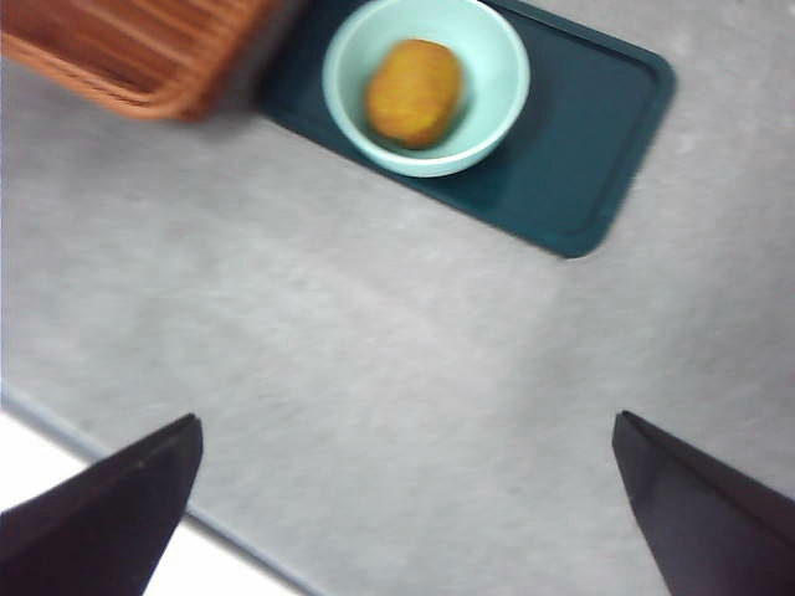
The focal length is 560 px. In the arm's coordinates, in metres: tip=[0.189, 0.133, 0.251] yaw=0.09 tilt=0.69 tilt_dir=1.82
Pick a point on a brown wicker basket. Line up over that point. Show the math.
Brown wicker basket: at (137, 51)
Where the gripper would land: (451, 458)
Offset right in the image ≈ -0.229 m
Offset up in the image ≈ 0.289 m
Image right, in the arm's axes = (cos(yaw), sin(yaw)) = (cos(0.09), sin(0.09)) = (0.996, 0.090)
Image up, in the arm's axes = (-sin(yaw), cos(yaw)) = (-0.090, 0.996)
Move = offset right × image right + offset up × image up = -0.229 × (0.996, 0.090) + 0.289 × (-0.090, 0.996) = (-0.254, 0.267) m
Target = tip + move = (0.189, 0.133) + (-0.254, 0.267) = (-0.065, 0.400) m
Length of the move = √((-0.254)² + 0.267²) = 0.369 m
Lined up before the move (within 0.02 m)? 0.369 ≥ 0.02, so no
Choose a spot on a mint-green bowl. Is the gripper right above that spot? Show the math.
Mint-green bowl: at (498, 61)
Where the gripper would land: (451, 458)
Offset right in the image ≈ 0.034 m
Offset up in the image ≈ 0.245 m
Image right, in the arm's axes = (cos(yaw), sin(yaw)) = (cos(0.09), sin(0.09)) = (0.996, 0.090)
Image up, in the arm's axes = (-sin(yaw), cos(yaw)) = (-0.090, 0.996)
Move = offset right × image right + offset up × image up = 0.034 × (0.996, 0.090) + 0.245 × (-0.090, 0.996) = (0.012, 0.247) m
Target = tip + move = (0.189, 0.133) + (0.012, 0.247) = (0.201, 0.380) m
Length of the move = √(0.012² + 0.247²) = 0.247 m
Lined up (within 0.02 m)? 0.247 ≥ 0.02, so no
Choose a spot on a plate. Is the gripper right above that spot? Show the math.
Plate: at (584, 160)
Where the gripper would land: (451, 458)
Offset right in the image ≈ 0.092 m
Offset up in the image ≈ 0.197 m
Image right, in the arm's axes = (cos(yaw), sin(yaw)) = (cos(0.09), sin(0.09)) = (0.996, 0.090)
Image up, in the arm's axes = (-sin(yaw), cos(yaw)) = (-0.090, 0.996)
Move = offset right × image right + offset up × image up = 0.092 × (0.996, 0.090) + 0.197 × (-0.090, 0.996) = (0.074, 0.204) m
Target = tip + move = (0.189, 0.133) + (0.074, 0.204) = (0.263, 0.337) m
Length of the move = √(0.074² + 0.204²) = 0.217 m
Lined up (within 0.02 m)? 0.217 ≥ 0.02, so no
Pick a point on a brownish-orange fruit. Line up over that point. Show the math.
Brownish-orange fruit: at (414, 92)
Where the gripper would land: (451, 458)
Offset right in the image ≈ -0.019 m
Offset up in the image ≈ 0.221 m
Image right, in the arm's axes = (cos(yaw), sin(yaw)) = (cos(0.09), sin(0.09)) = (0.996, 0.090)
Image up, in the arm's axes = (-sin(yaw), cos(yaw)) = (-0.090, 0.996)
Move = offset right × image right + offset up × image up = -0.019 × (0.996, 0.090) + 0.221 × (-0.090, 0.996) = (-0.039, 0.218) m
Target = tip + move = (0.189, 0.133) + (-0.039, 0.218) = (0.150, 0.351) m
Length of the move = √((-0.039)² + 0.218²) = 0.221 m
Lined up before the move (within 0.02 m)? 0.221 ≥ 0.02, so no
